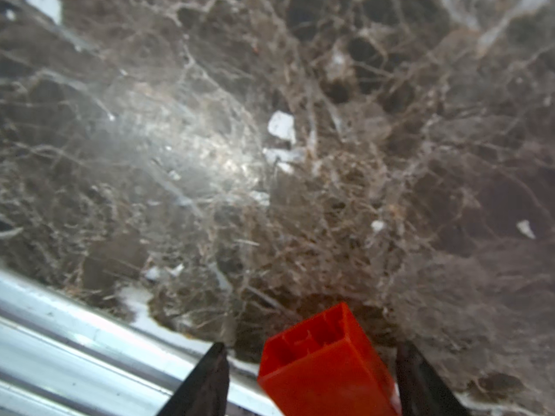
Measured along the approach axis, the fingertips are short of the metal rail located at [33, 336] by 0.9 cm.
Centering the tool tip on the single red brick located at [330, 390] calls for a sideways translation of 0.6 cm to the right.
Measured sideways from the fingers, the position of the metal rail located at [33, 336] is 10.1 cm to the left.
